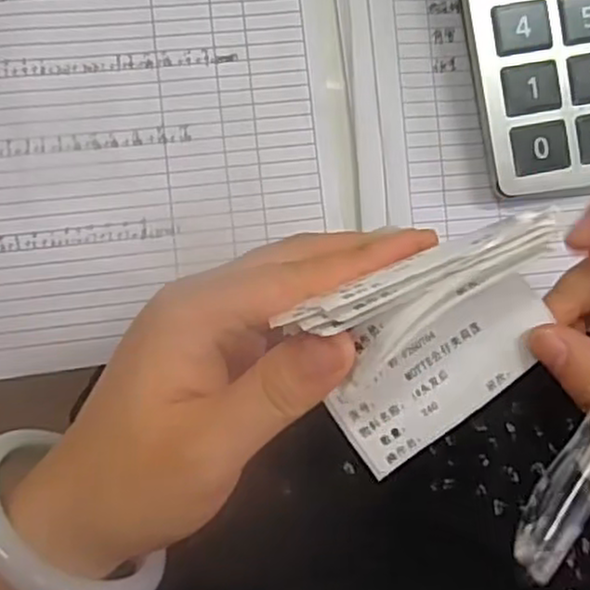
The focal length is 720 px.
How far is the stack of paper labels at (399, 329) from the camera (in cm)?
20.0
